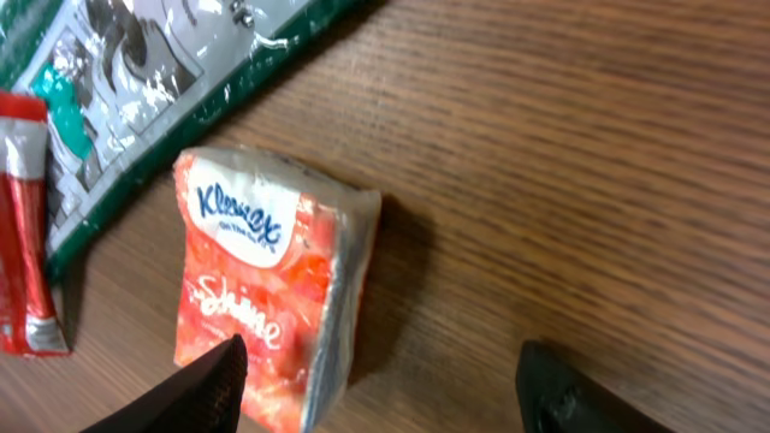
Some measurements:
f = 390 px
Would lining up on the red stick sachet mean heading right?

No.

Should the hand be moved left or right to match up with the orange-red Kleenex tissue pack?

Left.

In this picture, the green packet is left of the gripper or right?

Left.

